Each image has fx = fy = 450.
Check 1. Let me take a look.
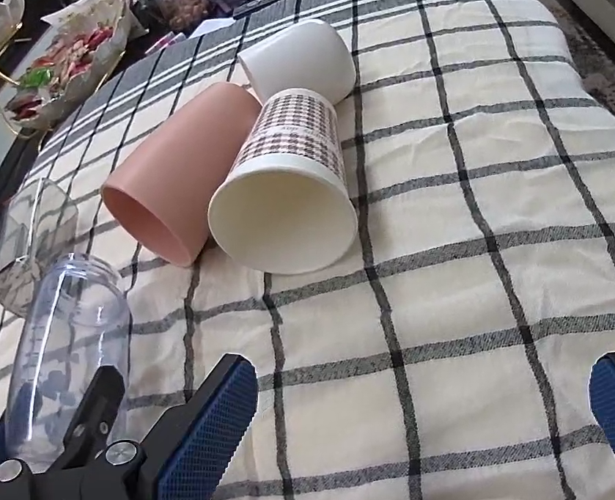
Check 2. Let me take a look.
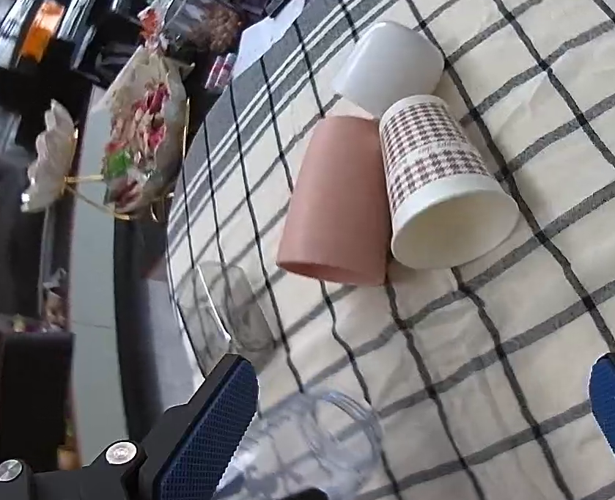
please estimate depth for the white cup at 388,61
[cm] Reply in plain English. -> Approximately 27 centimetres.
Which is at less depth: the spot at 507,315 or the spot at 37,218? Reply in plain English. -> The spot at 507,315 is in front.
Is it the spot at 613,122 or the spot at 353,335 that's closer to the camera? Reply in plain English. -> Going with the spot at 613,122.
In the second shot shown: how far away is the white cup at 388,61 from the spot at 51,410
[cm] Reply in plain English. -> ~26 centimetres
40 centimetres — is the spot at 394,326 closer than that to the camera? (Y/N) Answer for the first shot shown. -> Y
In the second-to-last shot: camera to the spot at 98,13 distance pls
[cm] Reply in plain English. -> It's about 72 centimetres away.
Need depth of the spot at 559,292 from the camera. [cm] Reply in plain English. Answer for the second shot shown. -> About 22 centimetres.
